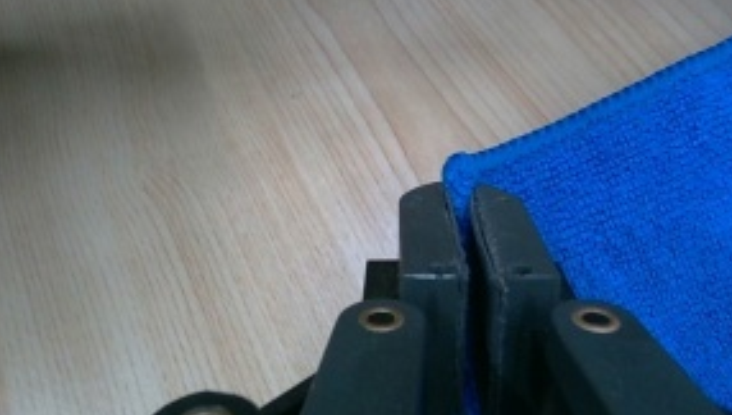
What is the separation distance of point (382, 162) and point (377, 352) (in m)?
0.094

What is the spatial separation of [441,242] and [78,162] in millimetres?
117

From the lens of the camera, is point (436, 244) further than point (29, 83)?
No

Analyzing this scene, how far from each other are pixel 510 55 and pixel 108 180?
0.399ft

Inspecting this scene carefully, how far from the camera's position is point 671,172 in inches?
5.40

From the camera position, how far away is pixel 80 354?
13.3 centimetres

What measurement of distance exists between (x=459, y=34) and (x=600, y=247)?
0.273 ft

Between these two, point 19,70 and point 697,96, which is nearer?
point 697,96

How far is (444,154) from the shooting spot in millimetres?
154

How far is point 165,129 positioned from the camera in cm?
16.2

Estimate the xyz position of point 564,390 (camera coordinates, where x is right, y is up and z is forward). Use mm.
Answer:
(23, -21, 62)

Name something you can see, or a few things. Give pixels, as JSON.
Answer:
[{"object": "hem", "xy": [456, 188]}]

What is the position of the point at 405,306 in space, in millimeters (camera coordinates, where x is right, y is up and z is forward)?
(5, -13, 74)

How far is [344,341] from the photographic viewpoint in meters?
0.067

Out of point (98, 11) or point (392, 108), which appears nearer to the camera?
point (392, 108)

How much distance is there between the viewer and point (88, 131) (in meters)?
0.163

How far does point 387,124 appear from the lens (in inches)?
6.27

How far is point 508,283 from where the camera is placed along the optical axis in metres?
0.074
